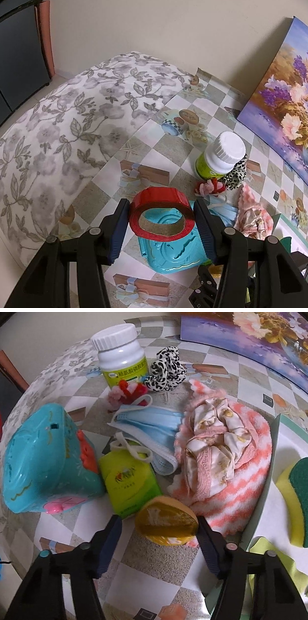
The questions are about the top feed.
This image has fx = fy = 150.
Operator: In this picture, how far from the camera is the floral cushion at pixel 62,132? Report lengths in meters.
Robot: 0.294 m
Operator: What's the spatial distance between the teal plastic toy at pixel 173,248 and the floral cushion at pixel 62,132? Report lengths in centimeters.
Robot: 31.4 cm
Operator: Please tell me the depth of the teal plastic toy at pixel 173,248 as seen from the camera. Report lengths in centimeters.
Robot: 14.0 cm
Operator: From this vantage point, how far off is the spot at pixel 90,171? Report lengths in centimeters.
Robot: 26.1 cm
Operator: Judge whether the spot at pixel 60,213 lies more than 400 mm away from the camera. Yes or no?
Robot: no
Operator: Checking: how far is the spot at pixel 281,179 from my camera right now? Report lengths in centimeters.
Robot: 31.1 cm
